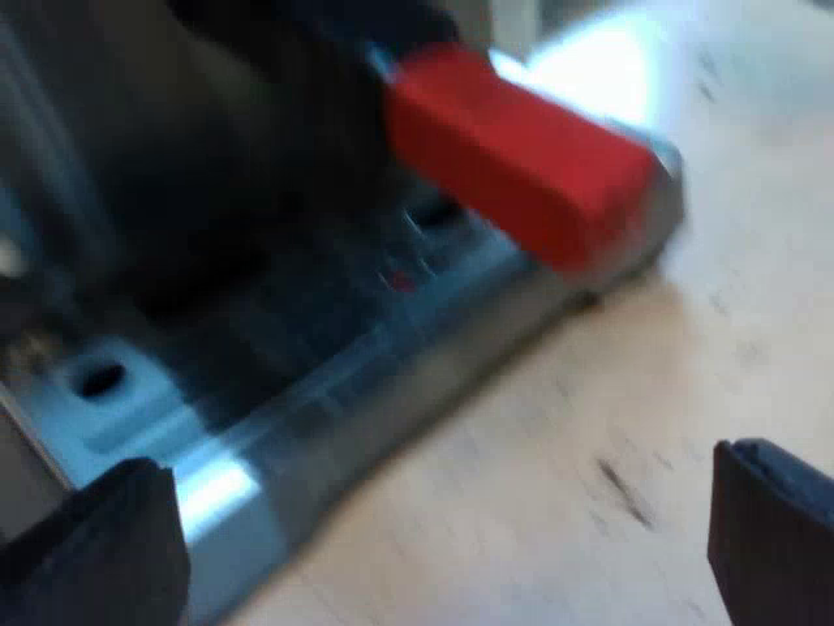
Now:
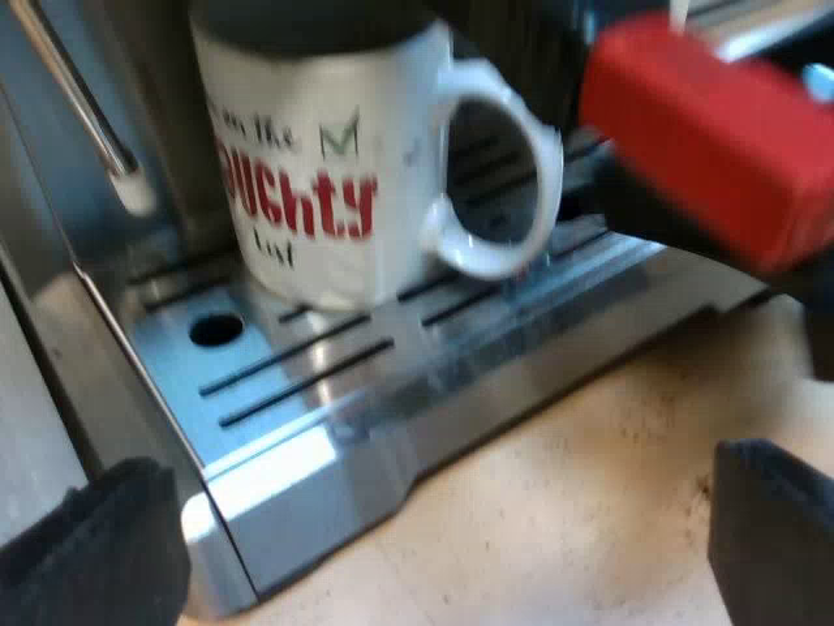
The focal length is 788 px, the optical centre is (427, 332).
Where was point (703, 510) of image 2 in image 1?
[604, 485]
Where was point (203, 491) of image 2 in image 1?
hidden
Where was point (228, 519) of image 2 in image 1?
hidden
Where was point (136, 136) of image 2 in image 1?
out of view
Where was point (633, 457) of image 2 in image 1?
[535, 445]
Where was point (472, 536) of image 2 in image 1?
[391, 550]
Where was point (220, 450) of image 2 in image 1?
hidden
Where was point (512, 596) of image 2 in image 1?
[436, 601]
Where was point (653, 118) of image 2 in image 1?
[451, 149]
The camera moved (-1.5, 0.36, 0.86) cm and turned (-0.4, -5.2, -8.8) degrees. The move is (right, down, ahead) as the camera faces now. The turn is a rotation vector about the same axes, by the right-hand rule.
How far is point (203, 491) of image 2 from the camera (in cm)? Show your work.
In image 1: hidden, so can't triangulate
Estimated depth: about 23.8 cm
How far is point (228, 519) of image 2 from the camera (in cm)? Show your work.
In image 1: hidden, so can't triangulate
Estimated depth: about 23.5 cm
